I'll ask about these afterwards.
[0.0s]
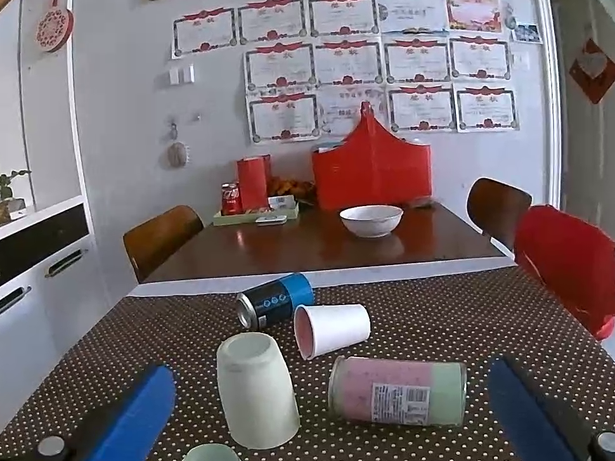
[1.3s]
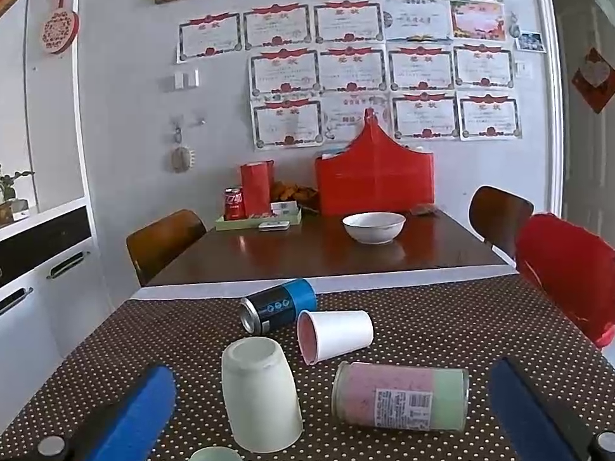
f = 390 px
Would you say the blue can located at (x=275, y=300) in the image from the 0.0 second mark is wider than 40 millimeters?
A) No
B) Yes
B)

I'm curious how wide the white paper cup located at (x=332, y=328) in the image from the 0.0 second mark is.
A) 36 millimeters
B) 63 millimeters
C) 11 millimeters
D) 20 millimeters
B)

